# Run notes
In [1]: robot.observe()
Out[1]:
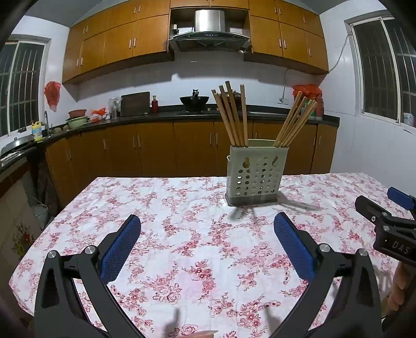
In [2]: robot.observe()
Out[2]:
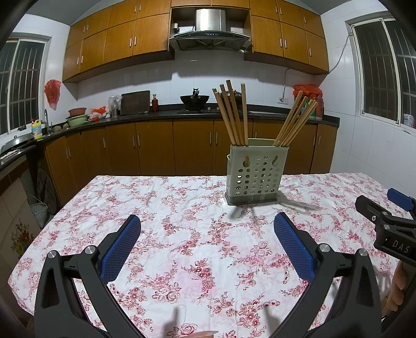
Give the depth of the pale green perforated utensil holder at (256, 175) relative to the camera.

35.2 cm.

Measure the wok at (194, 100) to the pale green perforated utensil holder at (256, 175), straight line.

140.0 cm.

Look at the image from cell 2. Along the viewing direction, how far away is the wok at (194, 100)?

153.3 cm.

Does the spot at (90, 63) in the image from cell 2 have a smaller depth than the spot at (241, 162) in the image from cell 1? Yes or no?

No.

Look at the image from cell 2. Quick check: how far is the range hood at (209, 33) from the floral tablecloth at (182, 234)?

177.2 cm.

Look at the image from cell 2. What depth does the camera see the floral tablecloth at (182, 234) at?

28.3 cm.

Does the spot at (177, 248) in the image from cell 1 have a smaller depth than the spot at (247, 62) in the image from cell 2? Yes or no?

Yes.

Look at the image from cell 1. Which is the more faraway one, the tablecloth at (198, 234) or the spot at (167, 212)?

The spot at (167, 212).

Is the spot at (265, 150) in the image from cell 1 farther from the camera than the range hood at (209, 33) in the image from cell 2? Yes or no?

No.

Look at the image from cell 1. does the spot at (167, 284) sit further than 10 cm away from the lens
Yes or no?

Yes.

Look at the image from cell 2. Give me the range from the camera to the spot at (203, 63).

173.0 cm.

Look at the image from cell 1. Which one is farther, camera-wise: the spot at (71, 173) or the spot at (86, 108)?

The spot at (86, 108).

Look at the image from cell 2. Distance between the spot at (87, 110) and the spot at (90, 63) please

80.1 cm.

